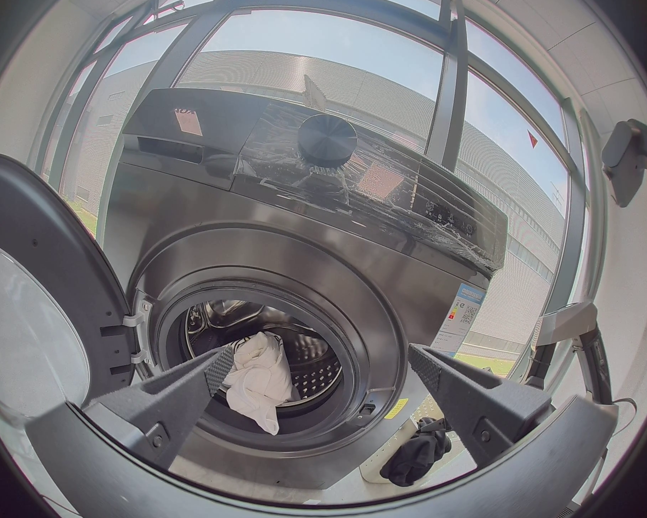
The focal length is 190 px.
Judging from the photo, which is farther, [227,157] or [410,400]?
[410,400]

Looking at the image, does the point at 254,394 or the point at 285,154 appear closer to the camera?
the point at 285,154

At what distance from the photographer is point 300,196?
18.8 cm

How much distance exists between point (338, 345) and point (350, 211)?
0.561 feet

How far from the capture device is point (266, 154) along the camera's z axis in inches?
6.62

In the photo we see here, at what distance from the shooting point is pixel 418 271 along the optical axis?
215 millimetres

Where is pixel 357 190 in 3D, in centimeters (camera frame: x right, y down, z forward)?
(3.6, -7.1, 18.4)

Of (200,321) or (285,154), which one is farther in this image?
(200,321)

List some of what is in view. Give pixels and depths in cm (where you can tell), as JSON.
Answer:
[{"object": "door", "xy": [33, 303]}, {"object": "white garment", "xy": [258, 381], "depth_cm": 31.8}]

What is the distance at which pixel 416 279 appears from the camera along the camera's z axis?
218 millimetres

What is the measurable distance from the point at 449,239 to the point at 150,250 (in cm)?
38.3

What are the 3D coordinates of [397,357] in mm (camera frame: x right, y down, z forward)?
(109, 144, 244)

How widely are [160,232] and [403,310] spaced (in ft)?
1.083

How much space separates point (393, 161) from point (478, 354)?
128.1cm

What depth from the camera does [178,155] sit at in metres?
0.166

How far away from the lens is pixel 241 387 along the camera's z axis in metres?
0.300

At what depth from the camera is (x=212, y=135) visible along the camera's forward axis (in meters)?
0.161

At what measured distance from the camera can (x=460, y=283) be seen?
0.728 feet
